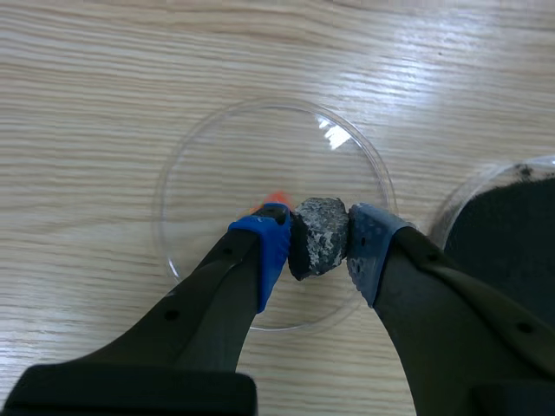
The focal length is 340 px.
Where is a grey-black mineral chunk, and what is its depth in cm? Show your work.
Position in the image: (321, 218)
Endpoints: (316, 275), (321, 199)
Size in the image = sqrt((321 - 316)^2 + (275 - 199)^2) = 76 px
Real size: about 3.2 cm
Distance = focal length * real size / size in the image = 340 * 3.2 / 76 = 14.3 cm
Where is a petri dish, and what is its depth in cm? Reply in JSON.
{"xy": [261, 147], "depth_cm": 14.2}
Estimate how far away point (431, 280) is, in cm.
9.1
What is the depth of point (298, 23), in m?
0.141
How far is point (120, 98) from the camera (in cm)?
13.7
